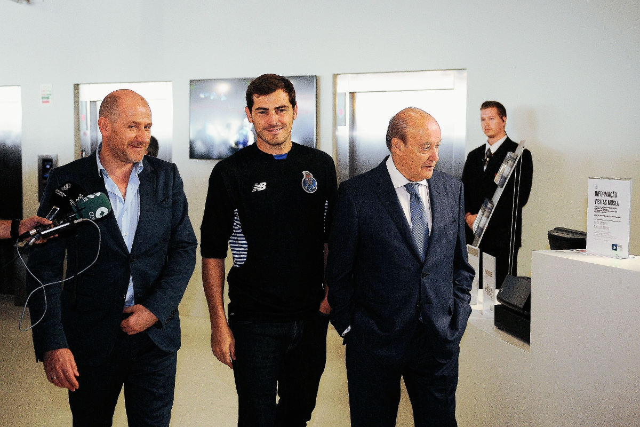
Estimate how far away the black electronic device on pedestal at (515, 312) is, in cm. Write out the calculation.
Opposite edges: (513, 275), (512, 334)
Real size ≈ 26.6 cm
Size in pixels = √((513 − 512)² + (334 − 275)²) = 59 px
Focal length ≈ 560 px
Depth = focal length × real size / size in pixels = 560 × 26.6 / 59 = 252.5 cm
